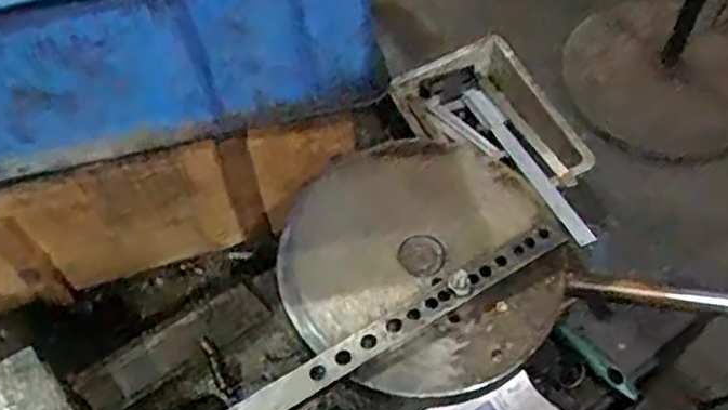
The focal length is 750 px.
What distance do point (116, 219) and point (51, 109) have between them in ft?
0.427

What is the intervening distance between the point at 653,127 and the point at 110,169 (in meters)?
1.448

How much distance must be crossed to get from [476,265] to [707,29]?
1.192 meters

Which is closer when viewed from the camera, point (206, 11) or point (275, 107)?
point (206, 11)

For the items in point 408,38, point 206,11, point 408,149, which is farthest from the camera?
point 408,38

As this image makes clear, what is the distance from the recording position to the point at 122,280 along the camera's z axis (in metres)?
0.661

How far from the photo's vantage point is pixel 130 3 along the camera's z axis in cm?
42.5

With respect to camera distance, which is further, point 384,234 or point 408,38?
point 408,38

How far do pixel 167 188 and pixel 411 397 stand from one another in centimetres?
25.4

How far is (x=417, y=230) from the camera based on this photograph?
51.4 centimetres

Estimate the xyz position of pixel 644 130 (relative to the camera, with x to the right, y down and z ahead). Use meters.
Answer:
(0.662, -0.177, 1.741)

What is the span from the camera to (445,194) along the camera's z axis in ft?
1.724

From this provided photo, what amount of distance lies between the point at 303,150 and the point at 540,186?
20.5 centimetres

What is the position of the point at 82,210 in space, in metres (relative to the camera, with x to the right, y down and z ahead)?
(-0.205, 0.004, 0.567)

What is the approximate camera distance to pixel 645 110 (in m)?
1.700

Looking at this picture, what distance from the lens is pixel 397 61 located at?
0.796 metres

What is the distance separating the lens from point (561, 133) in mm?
683

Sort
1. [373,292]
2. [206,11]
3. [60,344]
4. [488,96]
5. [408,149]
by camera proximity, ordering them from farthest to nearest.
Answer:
[488,96] → [60,344] → [408,149] → [373,292] → [206,11]

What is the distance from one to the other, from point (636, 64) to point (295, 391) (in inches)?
55.22

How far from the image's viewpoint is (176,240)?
2.122ft

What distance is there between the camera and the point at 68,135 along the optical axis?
1.622 ft

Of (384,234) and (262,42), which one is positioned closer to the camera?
(262,42)

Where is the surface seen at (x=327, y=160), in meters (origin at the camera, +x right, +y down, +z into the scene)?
(-0.029, -0.035, 0.599)
